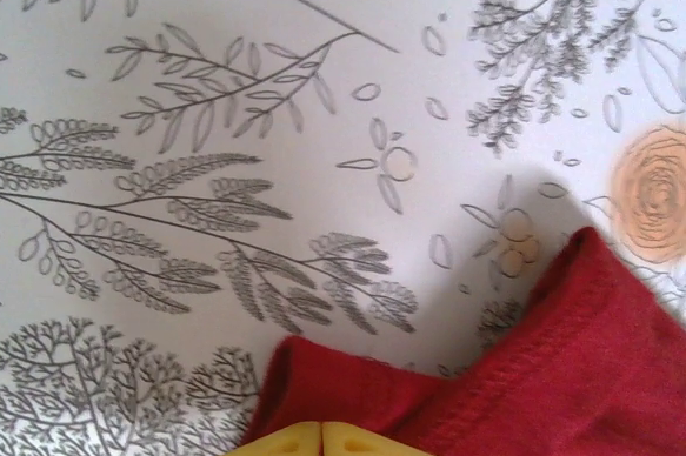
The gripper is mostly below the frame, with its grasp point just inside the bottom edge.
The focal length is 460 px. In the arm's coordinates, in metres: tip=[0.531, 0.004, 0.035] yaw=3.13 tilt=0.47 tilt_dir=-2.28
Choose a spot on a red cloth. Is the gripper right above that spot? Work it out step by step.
Red cloth: pixel (570, 411)
Going straight down, the gripper lands at: (312, 428)
Gap right in the picture: about 0.059 m
Gap up in the picture: about 0.000 m
Picture right, in the arm's axes = (cos(yaw), sin(yaw)) = (cos(3.13), sin(3.13)) = (-1.000, 0.012)
Picture up, in the arm's axes = (-sin(yaw), cos(yaw)) = (-0.012, -1.000)
Move = gap right * picture right + gap up * picture up = 0.059 * (-1.000, 0.012) + 0.000 * (-0.012, -1.000) = (-0.059, 0.001) m
Goal = tip + move = (0.531, 0.004) + (-0.059, 0.001) = (0.472, 0.005) m
Distance to move = sqrt((-0.059)^2 + 0.001^2) = 0.059 m
Lined up (within 0.02 m)? 0.059 >= 0.02, so no
